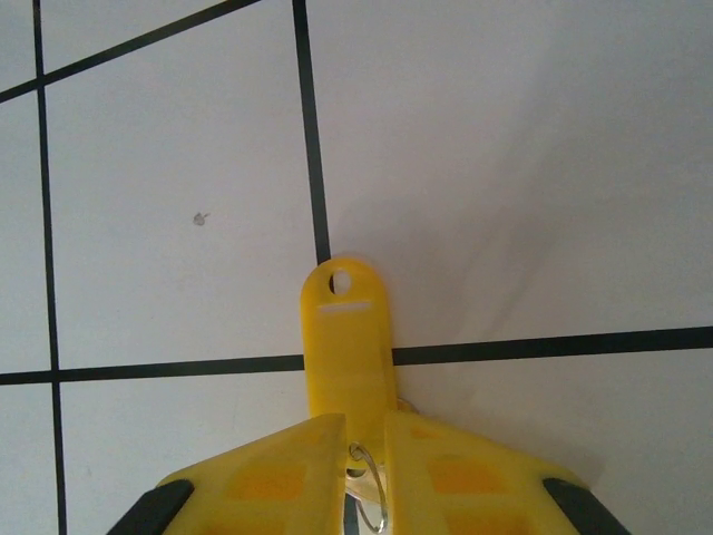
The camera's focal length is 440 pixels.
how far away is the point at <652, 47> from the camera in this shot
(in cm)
about 8.7 cm

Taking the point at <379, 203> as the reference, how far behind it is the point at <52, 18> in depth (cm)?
about 4.3 cm

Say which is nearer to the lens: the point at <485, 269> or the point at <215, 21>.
the point at <485, 269>

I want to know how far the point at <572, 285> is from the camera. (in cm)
about 9.0 cm

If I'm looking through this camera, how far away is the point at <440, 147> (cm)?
about 10.1 cm

